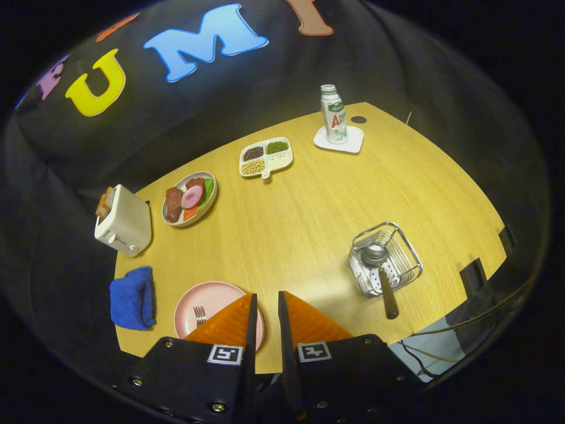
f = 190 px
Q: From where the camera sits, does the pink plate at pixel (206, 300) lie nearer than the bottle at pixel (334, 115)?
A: yes
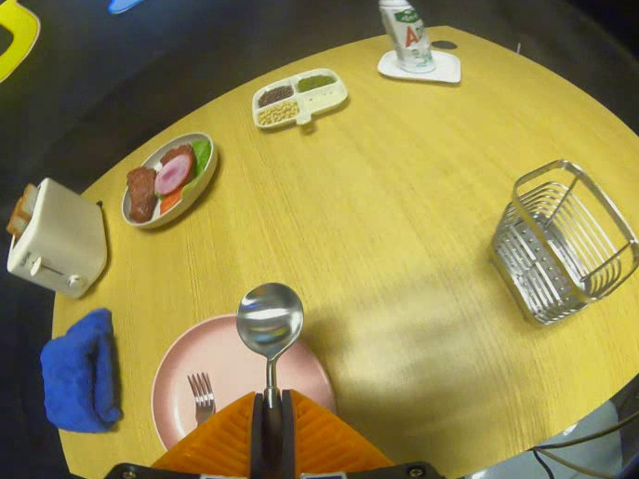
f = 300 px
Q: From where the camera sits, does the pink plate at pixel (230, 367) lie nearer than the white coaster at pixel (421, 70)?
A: yes
